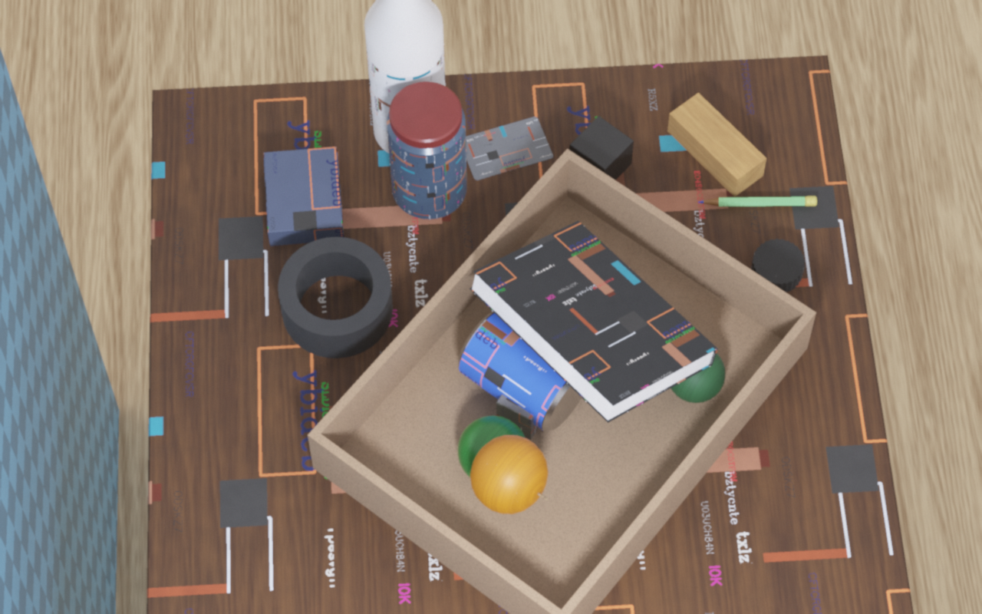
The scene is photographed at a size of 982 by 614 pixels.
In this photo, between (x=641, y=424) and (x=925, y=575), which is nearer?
(x=641, y=424)

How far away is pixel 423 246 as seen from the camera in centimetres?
236.8

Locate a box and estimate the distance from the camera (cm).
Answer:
(302, 196), 236.4 cm

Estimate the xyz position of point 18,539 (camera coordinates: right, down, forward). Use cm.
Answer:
(-47.4, 23.3, 234.9)

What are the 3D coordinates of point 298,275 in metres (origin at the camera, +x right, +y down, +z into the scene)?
(-0.189, -0.030, 2.298)

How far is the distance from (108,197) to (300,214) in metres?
1.010

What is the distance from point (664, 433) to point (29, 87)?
1.467 metres

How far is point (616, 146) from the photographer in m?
2.370

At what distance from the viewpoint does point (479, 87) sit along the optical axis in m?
2.459

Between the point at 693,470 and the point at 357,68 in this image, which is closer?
the point at 693,470

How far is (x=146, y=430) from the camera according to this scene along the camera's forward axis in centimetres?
312.8

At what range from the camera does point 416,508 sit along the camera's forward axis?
2.150m

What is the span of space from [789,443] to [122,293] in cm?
125.9

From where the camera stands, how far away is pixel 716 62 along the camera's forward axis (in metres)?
2.473

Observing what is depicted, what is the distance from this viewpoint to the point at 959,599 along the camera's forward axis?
9.877 feet

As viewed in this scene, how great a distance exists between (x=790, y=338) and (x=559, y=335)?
0.739ft

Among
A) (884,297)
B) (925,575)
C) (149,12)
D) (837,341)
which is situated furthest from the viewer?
(149,12)

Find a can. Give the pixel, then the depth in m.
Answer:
(515, 373), 2.220 m

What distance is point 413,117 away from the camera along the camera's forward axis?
7.434ft
